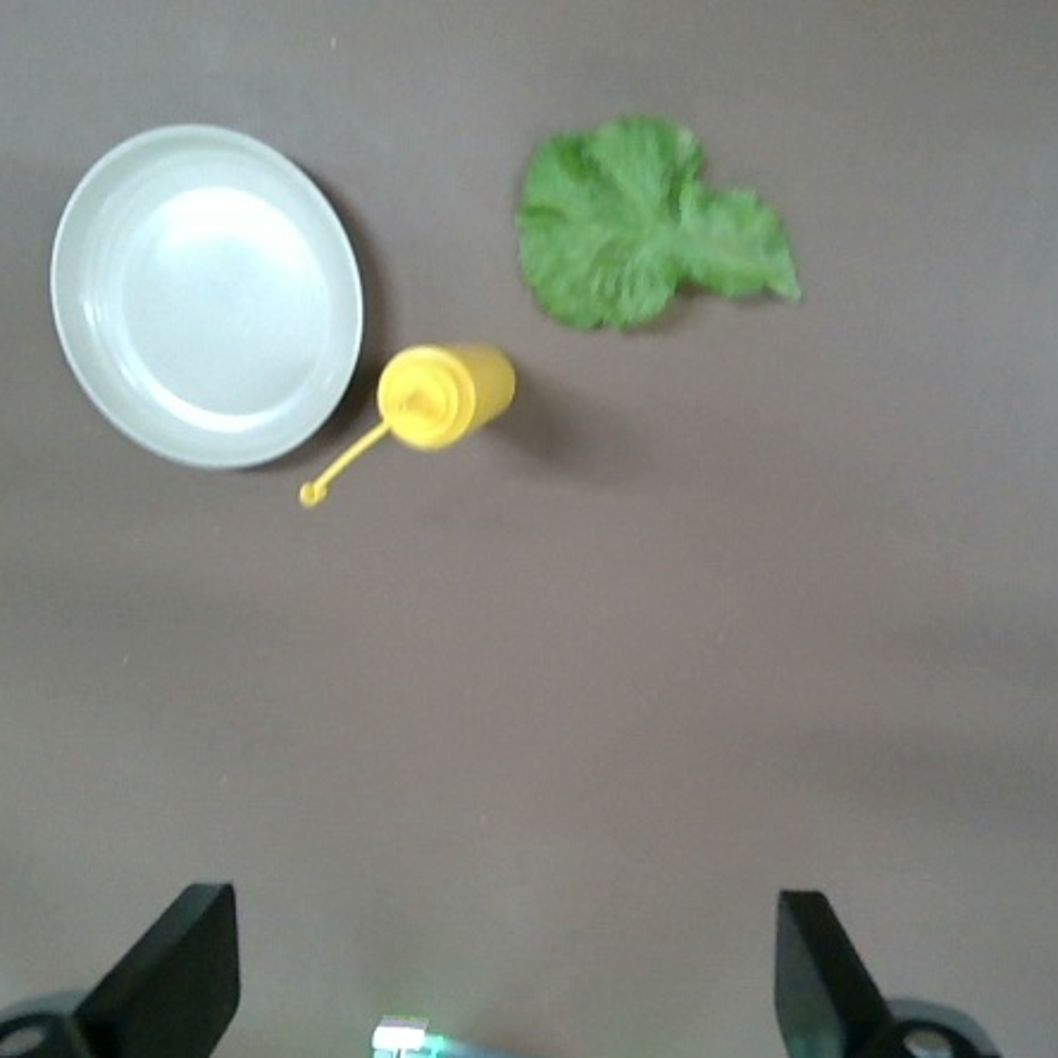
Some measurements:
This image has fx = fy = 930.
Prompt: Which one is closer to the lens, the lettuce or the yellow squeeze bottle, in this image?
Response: Comparing the lettuce and the yellow squeeze bottle, the smaller distance from the camera belongs to the yellow squeeze bottle.

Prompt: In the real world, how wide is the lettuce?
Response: To fit around the lettuce, the fingers should spread 14.1 cm.

